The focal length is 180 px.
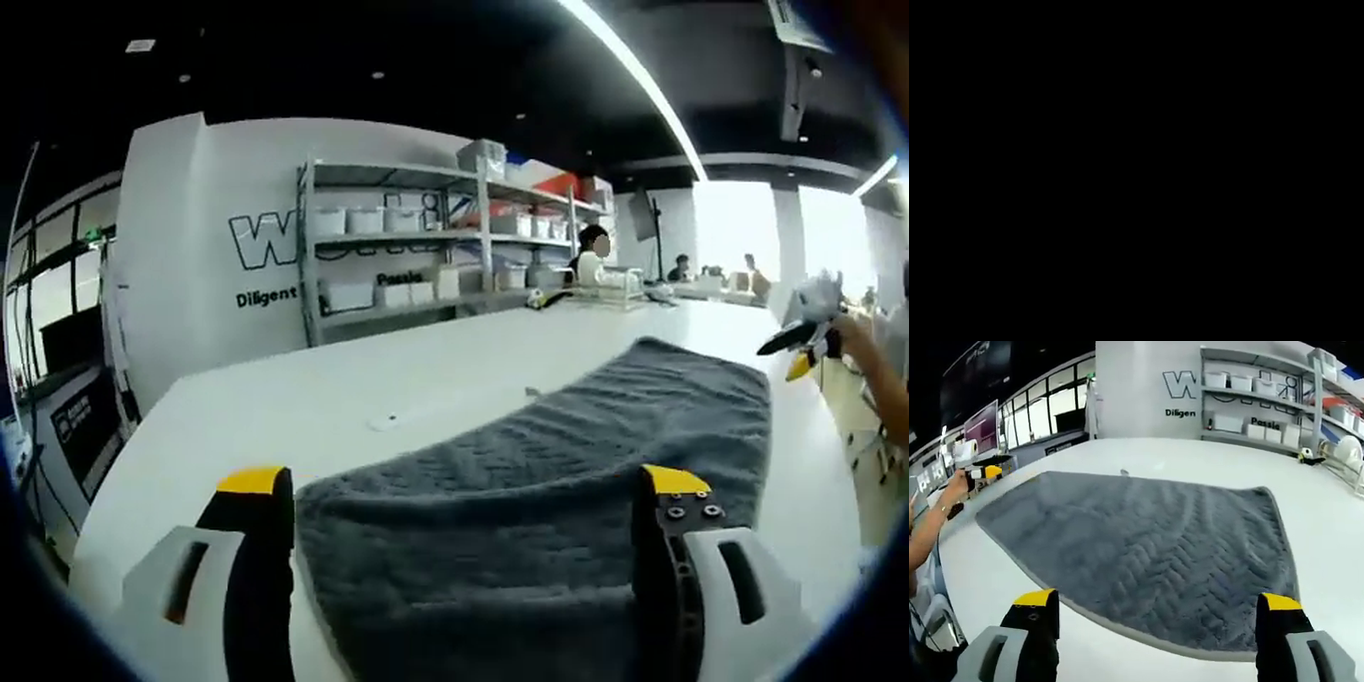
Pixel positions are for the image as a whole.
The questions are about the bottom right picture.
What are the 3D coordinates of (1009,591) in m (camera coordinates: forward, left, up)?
(0.174, 0.172, -0.103)

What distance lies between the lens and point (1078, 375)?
2.94 metres

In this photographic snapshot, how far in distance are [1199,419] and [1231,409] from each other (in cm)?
51.9

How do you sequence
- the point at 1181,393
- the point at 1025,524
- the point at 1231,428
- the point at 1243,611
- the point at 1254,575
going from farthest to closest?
the point at 1181,393 → the point at 1231,428 → the point at 1025,524 → the point at 1254,575 → the point at 1243,611

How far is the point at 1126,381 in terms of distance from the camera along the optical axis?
7.203 feet

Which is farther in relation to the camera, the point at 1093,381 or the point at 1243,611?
the point at 1093,381

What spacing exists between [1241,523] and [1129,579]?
19.3 centimetres

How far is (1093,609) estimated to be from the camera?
0.504 feet

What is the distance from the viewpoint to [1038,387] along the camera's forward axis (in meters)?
3.35

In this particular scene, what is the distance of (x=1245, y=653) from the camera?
0.09 metres

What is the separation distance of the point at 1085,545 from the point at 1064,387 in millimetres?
4483

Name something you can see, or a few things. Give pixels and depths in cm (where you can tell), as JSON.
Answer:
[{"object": "bench", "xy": [1347, 556]}, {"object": "towel", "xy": [1143, 548], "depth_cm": 22.5}]

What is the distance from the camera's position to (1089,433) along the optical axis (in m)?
2.53

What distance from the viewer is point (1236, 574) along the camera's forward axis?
169 millimetres

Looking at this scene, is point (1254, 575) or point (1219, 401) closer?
point (1254, 575)

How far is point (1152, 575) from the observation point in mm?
187

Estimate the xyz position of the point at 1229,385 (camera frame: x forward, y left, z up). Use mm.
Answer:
(1600, -1118, 1610)

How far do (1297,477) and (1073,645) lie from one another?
73.8 centimetres
